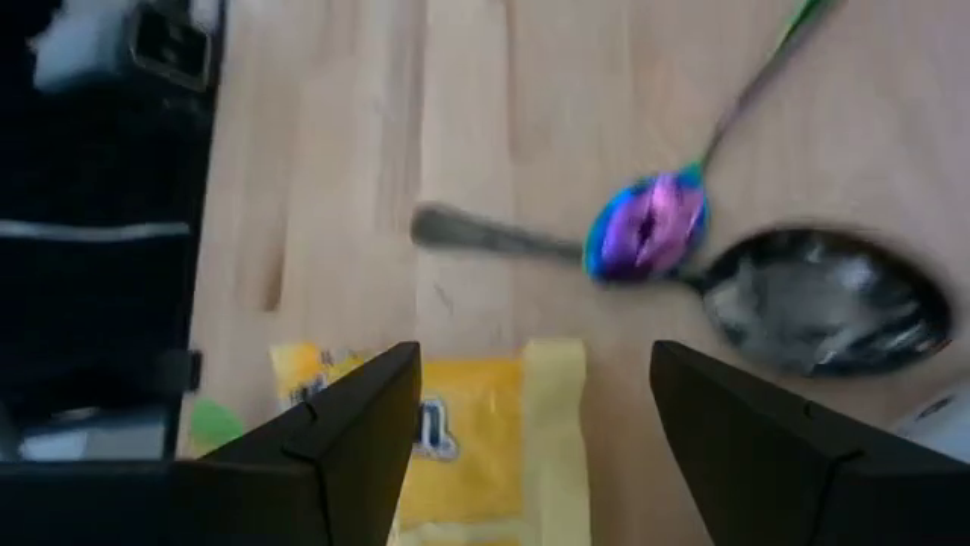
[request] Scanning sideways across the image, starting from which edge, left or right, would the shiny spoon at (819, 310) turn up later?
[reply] left
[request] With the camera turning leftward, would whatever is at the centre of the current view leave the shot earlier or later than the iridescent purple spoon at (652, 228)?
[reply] later
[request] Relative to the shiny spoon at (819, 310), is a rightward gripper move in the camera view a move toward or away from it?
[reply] toward
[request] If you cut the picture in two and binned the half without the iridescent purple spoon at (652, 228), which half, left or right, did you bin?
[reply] left
